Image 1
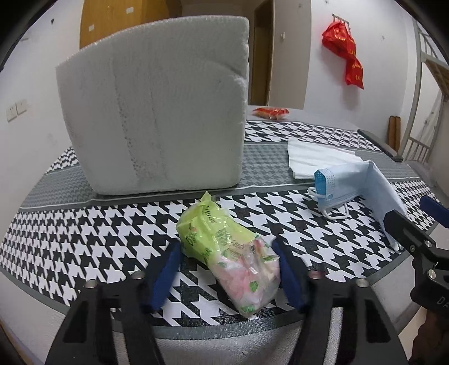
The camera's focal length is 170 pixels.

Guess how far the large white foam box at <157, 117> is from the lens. About 10.2 centimeters
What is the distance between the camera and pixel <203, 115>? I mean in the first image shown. About 10.6 centimeters
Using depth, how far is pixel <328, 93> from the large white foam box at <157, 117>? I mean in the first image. About 151.7 centimeters
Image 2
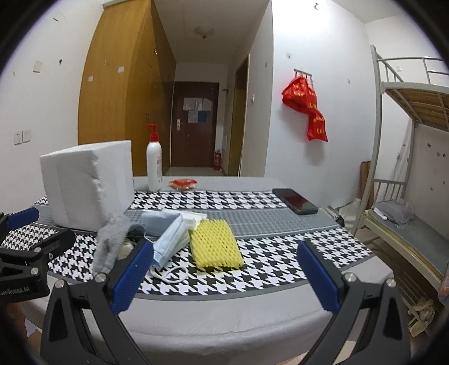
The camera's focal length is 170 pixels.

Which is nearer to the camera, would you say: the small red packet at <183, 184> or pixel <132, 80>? The small red packet at <183, 184>
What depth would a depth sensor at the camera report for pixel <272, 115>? About 130.8 centimeters
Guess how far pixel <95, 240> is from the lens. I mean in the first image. About 11.3 centimeters
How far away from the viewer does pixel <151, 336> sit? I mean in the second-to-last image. About 4.0 centimeters
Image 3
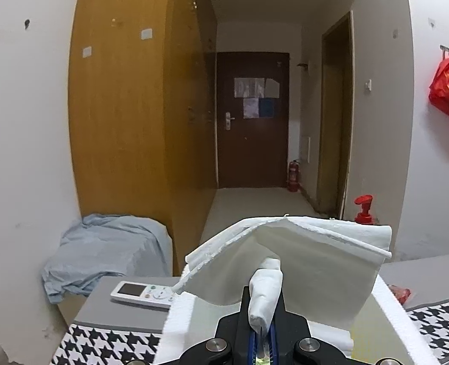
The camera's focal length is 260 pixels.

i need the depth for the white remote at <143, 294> About 40.9 centimeters
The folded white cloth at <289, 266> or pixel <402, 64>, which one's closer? The folded white cloth at <289, 266>
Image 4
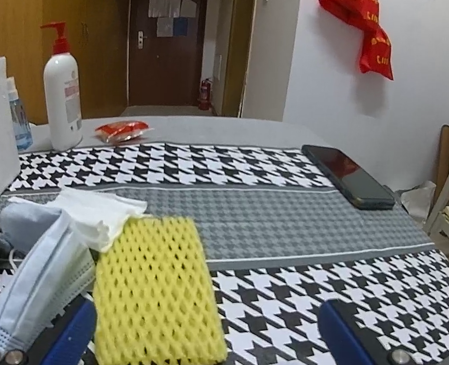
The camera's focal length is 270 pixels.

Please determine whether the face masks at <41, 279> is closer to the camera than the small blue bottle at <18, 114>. Yes
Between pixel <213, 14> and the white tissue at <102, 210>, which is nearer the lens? The white tissue at <102, 210>
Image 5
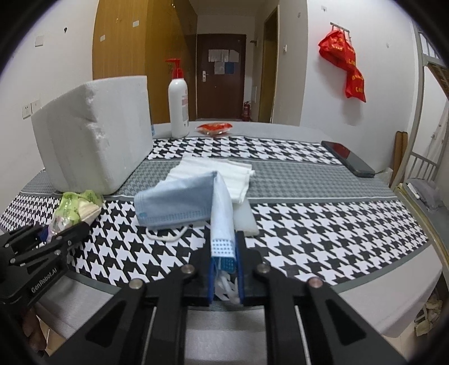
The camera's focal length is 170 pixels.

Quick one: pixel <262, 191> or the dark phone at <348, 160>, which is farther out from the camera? The dark phone at <348, 160>
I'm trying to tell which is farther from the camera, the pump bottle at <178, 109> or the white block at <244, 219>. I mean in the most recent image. The pump bottle
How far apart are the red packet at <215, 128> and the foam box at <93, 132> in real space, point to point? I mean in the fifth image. About 28.5 centimeters
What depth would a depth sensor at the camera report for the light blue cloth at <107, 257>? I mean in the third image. About 103.2 centimeters
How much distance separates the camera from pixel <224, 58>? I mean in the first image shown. About 8.2 centimeters
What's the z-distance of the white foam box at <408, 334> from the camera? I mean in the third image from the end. About 11.9 centimeters
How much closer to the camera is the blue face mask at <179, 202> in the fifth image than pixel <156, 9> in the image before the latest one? 284.1 centimeters
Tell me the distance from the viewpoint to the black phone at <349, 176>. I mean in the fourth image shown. About 33.5 centimeters
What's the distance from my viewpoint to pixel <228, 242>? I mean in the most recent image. About 9.7 centimeters
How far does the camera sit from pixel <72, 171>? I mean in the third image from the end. About 133.5 centimeters
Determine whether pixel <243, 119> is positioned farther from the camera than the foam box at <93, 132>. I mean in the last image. Yes
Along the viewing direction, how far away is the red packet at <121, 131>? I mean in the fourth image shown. About 36.2 centimeters
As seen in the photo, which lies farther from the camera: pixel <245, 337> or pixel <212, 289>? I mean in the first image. Pixel <212, 289>
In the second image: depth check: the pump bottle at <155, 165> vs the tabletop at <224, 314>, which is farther The pump bottle
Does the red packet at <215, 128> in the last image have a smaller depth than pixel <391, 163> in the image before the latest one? Yes
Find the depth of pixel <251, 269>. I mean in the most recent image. About 7.4 centimeters
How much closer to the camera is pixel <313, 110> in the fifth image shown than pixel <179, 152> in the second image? 268.4 centimeters
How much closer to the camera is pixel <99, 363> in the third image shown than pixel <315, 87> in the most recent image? 73.7 centimeters
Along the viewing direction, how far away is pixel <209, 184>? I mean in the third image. About 298.6 centimeters
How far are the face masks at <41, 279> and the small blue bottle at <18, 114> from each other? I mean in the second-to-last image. About 35.9 centimeters
